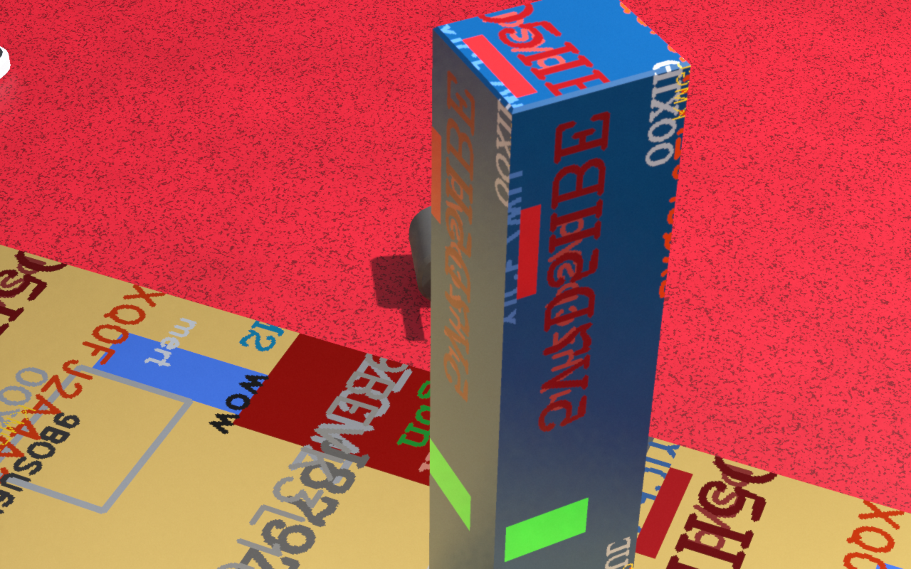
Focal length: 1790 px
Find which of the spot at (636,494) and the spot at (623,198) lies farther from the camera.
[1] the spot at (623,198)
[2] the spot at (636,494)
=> 2
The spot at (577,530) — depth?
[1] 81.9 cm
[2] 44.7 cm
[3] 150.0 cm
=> 2
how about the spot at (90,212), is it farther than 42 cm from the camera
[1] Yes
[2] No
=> 1
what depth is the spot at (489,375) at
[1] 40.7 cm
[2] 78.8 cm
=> 1
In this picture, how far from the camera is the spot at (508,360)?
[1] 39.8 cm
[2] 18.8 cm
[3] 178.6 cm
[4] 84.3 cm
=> 1
